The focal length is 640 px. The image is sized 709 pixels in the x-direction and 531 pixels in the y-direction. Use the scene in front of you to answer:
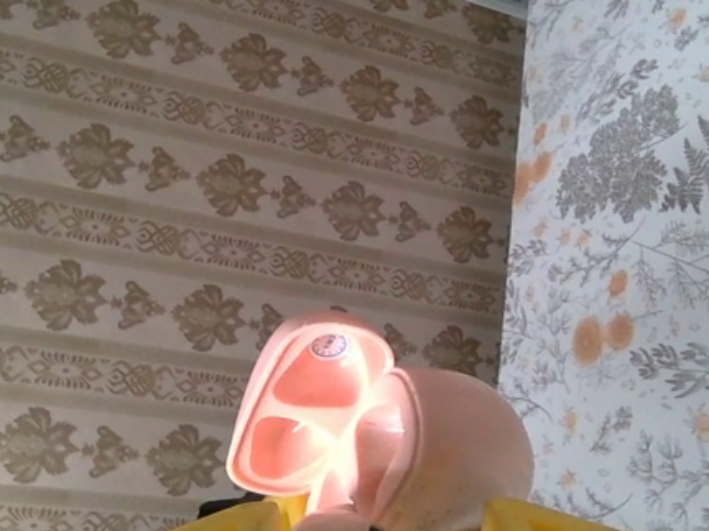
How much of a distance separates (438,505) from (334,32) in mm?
720

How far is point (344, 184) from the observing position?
721mm

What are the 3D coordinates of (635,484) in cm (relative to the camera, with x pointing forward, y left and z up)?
(43.5, -19.6, -15.3)

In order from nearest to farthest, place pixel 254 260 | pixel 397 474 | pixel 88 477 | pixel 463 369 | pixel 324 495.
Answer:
pixel 397 474, pixel 324 495, pixel 88 477, pixel 254 260, pixel 463 369

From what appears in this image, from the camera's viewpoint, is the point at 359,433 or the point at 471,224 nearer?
the point at 359,433

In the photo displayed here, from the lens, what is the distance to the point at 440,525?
0.10 metres

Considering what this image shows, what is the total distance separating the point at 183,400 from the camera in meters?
0.64

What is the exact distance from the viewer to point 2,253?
0.61 meters

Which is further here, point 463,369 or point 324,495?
point 463,369

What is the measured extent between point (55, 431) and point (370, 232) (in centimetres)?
37.4

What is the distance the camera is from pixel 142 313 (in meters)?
0.64

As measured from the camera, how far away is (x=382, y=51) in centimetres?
76.0

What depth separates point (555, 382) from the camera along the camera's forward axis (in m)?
0.55

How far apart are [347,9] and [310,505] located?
2.369 ft

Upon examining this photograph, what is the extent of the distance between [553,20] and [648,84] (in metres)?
0.21

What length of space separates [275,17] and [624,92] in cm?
39.3

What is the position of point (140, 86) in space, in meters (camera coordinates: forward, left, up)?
(0.675, 0.221, 0.185)

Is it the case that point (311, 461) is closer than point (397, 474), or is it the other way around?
point (397, 474)

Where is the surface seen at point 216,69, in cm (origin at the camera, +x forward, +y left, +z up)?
(70.1, 14.8, 21.0)

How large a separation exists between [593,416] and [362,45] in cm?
48.9

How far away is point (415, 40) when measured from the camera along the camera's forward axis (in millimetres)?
776

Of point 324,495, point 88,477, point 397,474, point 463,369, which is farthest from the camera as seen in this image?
point 463,369

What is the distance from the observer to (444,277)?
0.74 m
